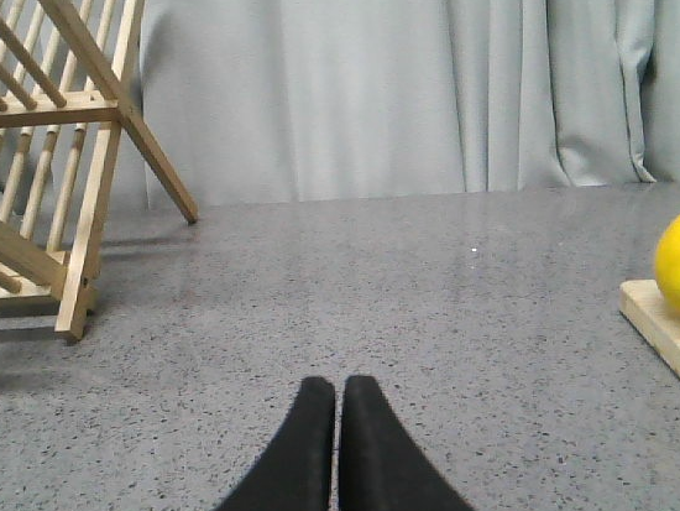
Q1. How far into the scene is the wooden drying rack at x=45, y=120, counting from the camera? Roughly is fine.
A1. 47cm

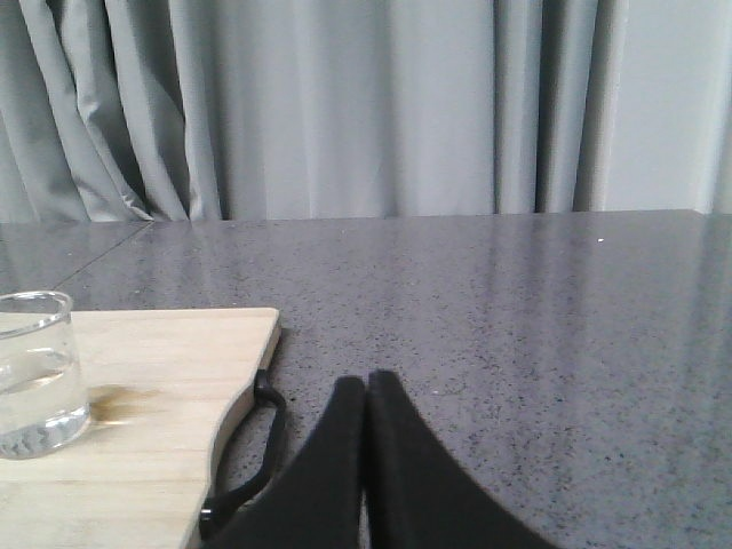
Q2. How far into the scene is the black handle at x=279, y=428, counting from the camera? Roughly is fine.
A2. 27cm

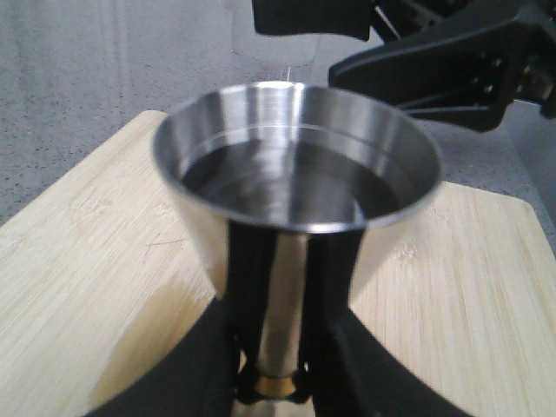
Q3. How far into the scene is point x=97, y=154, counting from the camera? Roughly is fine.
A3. 26cm

